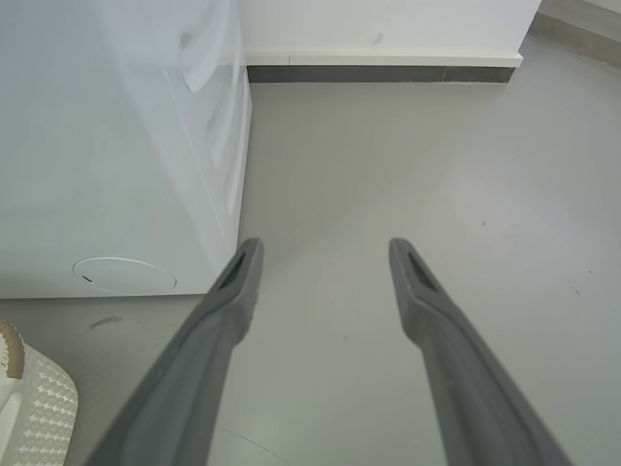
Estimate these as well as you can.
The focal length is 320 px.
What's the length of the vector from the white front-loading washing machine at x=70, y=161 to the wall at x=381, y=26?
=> 716 millimeters.
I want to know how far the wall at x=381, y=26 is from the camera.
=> 711 millimeters.
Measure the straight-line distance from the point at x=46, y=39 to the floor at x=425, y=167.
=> 613 millimeters.
